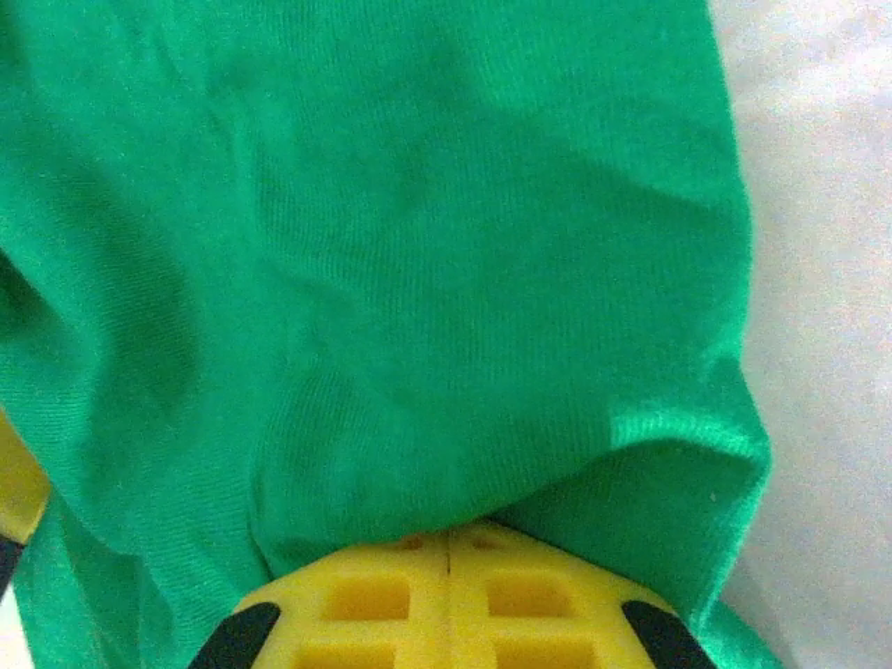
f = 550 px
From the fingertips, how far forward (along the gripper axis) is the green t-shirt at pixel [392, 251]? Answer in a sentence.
The axial distance from the jaws to the green t-shirt at pixel [392, 251] is 7mm.
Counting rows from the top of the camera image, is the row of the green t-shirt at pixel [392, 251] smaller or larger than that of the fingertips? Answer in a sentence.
The row number is smaller for the green t-shirt at pixel [392, 251].
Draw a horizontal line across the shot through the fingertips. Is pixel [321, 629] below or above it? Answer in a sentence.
In the shot, pixel [321, 629] is below the fingertips.
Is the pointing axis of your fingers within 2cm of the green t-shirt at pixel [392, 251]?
no
